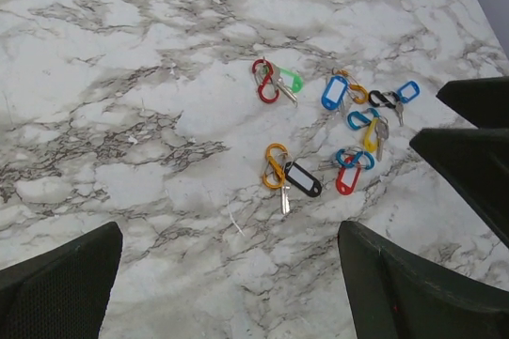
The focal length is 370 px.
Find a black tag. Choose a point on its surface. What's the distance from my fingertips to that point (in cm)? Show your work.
Where the fingertips would meet: at (230, 230), depth ≈ 14.9 cm
Black tag: at (303, 180), depth ≈ 38.6 cm
Forward = object depth - fingertip depth = 38.6 - 14.9 = 23.7 cm
Right of the fingertips ≈ 6.5 cm
Down from the fingertips ≈ -2.2 cm
Straight-line distance = √(forward² + right² + down²) = √(23.7² + 6.5² + (-2.2)²) = 24.7 cm
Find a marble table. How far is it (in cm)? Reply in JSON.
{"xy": [86, 95], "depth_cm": 32.9}
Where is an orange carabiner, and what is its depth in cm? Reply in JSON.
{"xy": [273, 165], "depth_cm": 37.5}
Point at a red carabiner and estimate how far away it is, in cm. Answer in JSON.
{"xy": [265, 81], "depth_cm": 40.1}
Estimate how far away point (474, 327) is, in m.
0.06
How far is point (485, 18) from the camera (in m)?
0.64
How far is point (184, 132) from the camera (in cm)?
35.3
